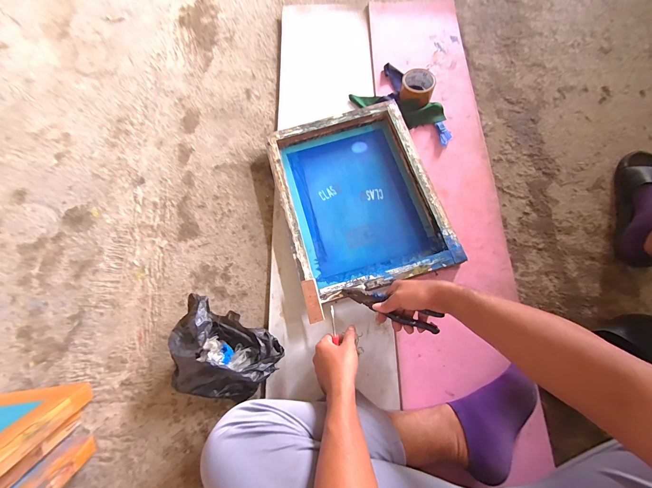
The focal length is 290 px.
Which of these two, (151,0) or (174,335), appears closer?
(174,335)

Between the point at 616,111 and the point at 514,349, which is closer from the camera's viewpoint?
the point at 514,349

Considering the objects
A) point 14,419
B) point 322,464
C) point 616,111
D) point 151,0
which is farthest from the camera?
point 151,0

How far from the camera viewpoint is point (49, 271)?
70.1 centimetres

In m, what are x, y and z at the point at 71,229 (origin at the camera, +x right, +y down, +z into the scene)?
(-0.641, -0.037, 0.736)

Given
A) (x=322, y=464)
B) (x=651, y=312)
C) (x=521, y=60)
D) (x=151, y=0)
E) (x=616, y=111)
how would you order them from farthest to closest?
(x=151, y=0)
(x=521, y=60)
(x=616, y=111)
(x=651, y=312)
(x=322, y=464)

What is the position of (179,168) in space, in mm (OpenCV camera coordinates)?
(-393, -203, 783)

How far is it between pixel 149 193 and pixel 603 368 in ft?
3.030

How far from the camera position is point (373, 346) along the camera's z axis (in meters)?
0.616

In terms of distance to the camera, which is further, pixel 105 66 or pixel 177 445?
pixel 105 66

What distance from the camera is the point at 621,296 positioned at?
0.620 metres

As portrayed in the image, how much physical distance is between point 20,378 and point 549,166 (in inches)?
51.52

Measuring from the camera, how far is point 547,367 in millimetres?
365

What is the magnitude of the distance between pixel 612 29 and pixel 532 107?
0.367m

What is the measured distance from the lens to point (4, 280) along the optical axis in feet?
2.284

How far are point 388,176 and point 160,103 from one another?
2.284 feet

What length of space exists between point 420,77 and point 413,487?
89.4cm

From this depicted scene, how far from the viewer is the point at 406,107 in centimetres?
78.3

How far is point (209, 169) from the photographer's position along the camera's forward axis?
78.0cm

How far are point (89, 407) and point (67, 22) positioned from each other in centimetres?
119.5

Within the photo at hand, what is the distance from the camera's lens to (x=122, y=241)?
0.728 metres

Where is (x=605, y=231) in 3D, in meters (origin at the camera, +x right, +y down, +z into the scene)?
(0.639, -0.028, 0.668)

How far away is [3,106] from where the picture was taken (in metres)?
0.861
